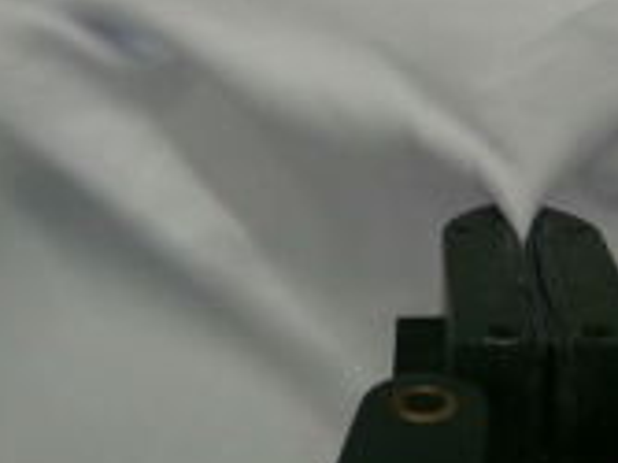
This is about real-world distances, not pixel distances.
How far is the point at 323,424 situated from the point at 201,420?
0.089ft

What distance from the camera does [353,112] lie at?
0.13 metres

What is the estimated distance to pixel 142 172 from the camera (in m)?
0.17

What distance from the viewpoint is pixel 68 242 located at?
21.7 cm

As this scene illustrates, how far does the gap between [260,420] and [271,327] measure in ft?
0.07

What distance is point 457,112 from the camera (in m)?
0.13

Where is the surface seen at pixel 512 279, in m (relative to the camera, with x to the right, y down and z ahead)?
(0.022, 0.005, 0.085)

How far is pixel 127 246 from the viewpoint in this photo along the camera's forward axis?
0.21m

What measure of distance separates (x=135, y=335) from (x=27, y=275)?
0.121ft

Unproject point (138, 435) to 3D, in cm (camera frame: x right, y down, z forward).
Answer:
(-3.6, 4.4, 18.3)

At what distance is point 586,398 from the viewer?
0.240 ft

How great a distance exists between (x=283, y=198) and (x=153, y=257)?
0.04 meters

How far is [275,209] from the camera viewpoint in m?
0.18

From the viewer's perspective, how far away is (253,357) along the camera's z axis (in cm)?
18.5

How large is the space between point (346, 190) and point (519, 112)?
5.3 centimetres

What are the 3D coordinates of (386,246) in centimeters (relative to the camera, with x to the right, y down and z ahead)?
(1.7, 0.3, 17.4)

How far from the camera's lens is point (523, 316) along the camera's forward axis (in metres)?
0.08
